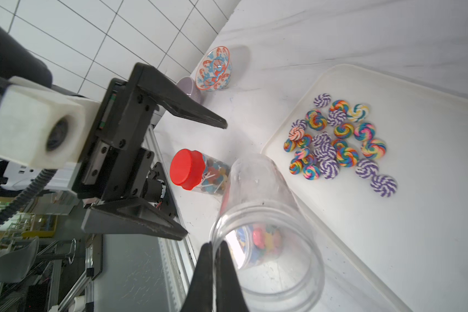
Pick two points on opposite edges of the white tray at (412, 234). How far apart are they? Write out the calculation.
True size ≈ 28.1 cm
Edge pixels: (373, 71), (373, 283)
Apparent size = 283 - 71 = 212 px
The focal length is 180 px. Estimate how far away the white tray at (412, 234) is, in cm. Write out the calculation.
Distance from the camera = focal length × true size / apparent size = 180 × 28.1 / 212 = 23.9 cm
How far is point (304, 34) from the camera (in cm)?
39.8
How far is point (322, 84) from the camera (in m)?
0.339
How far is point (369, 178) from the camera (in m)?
0.259
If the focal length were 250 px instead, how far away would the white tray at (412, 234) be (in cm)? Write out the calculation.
Distance from the camera = focal length × true size / apparent size = 250 × 28.1 / 212 = 33.1 cm
